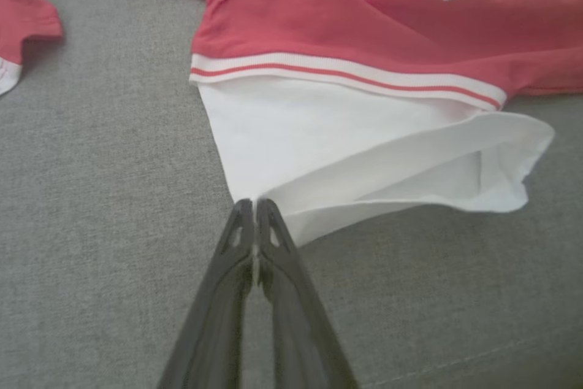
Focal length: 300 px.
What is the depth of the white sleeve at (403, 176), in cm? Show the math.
Actual span: about 13.8 cm
Endpoints: (218, 151), (526, 193)
Span in the image = sqrt((526 - 218)^2 + (193 - 151)^2) = 311 px
Depth = focal length * actual span / span in the image = 300 * 13.8 / 311 = 13.3 cm
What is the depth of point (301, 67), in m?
0.16
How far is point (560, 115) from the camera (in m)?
0.15
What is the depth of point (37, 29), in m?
0.17
